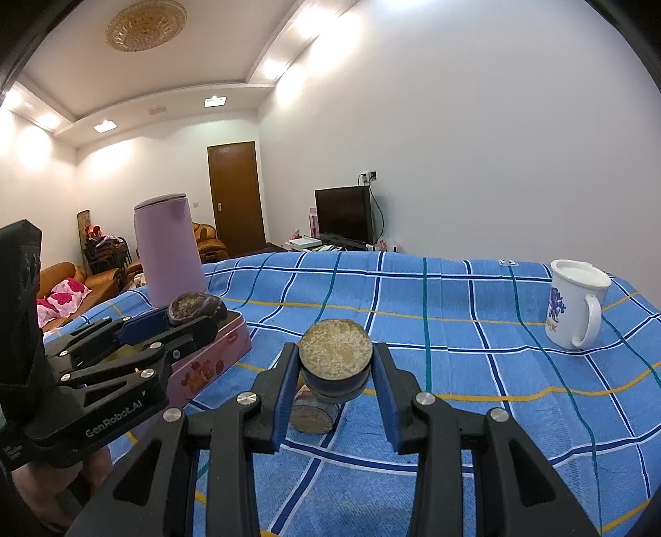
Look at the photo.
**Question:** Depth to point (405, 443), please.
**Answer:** 63 mm

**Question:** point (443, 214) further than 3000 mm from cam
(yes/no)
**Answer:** No

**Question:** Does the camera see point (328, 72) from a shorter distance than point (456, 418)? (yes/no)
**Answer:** No

